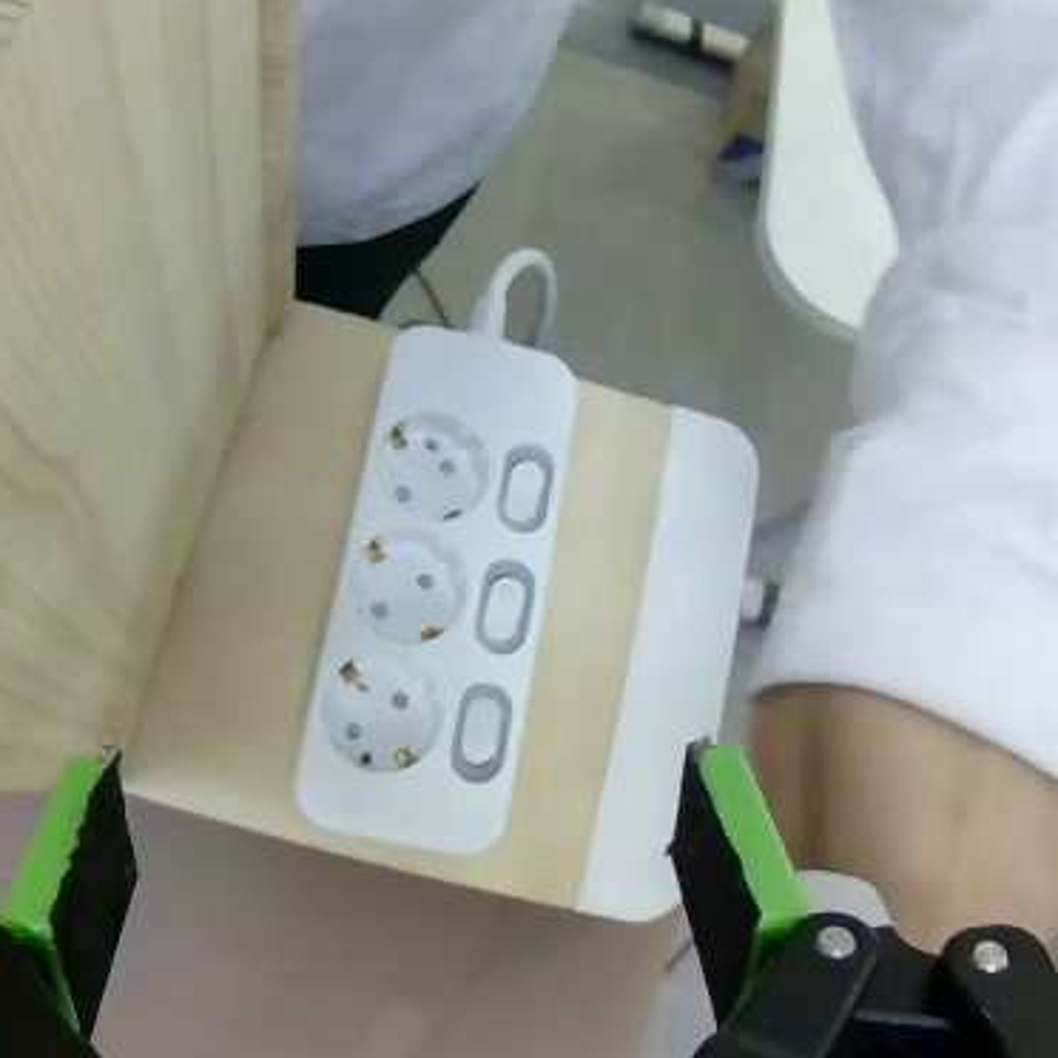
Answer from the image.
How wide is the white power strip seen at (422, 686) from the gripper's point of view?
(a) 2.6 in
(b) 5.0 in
a
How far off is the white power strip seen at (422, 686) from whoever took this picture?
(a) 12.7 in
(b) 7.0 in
a
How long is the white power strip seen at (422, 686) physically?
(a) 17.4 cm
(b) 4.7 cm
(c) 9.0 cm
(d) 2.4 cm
a
